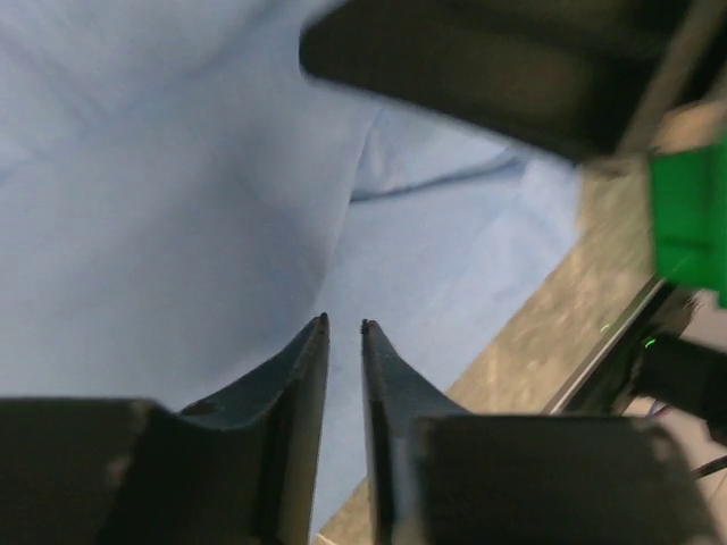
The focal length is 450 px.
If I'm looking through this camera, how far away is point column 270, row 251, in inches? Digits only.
7.3
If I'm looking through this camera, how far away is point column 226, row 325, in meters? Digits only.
0.183
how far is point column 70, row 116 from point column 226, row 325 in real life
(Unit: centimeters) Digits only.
9.1
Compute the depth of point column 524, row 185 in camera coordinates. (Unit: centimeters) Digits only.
25.9
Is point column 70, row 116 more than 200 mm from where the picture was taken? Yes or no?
No.
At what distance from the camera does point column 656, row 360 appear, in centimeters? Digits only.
38.1
